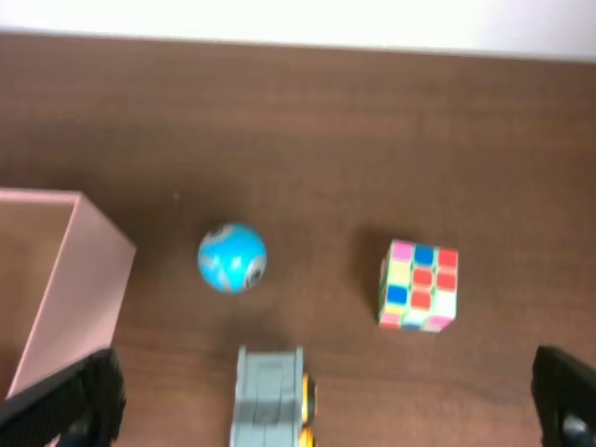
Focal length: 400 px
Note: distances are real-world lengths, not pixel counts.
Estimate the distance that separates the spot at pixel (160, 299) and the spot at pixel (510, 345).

Approximately 32.1 centimeters.

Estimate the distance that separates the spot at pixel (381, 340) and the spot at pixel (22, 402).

Approximately 31.9 centimeters.

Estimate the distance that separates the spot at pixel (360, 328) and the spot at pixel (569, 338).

Approximately 18.7 centimeters.

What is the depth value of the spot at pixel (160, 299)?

Its depth is about 38.2 centimeters.

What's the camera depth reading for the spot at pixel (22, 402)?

Somewhere near 6.9 centimeters.

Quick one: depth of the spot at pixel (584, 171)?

Looks like 42.6 centimeters.

